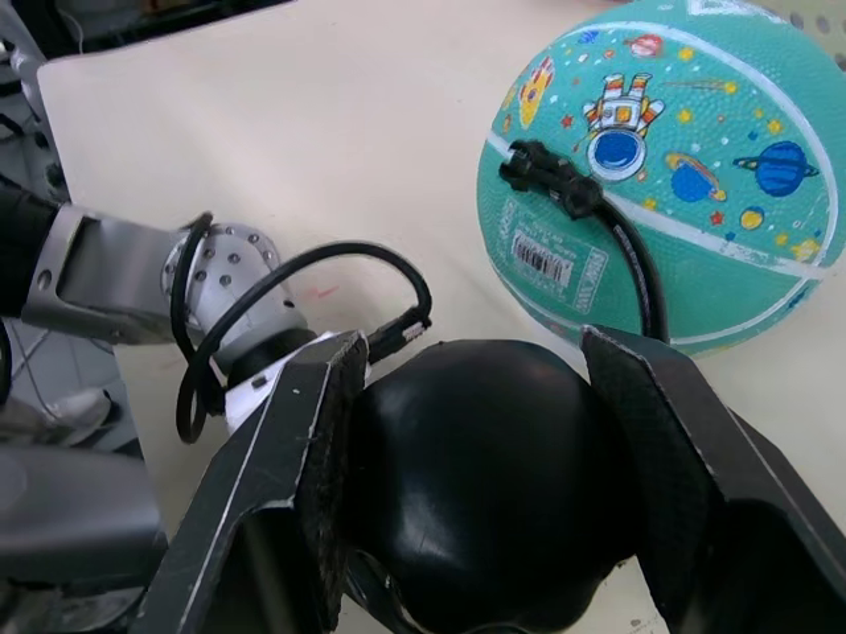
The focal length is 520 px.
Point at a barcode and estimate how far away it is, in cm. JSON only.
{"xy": [550, 264], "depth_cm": 23.6}
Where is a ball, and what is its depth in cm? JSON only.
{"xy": [697, 106], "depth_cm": 19.7}
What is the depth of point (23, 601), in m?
0.357
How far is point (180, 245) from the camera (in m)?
0.260
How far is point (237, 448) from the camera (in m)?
0.064
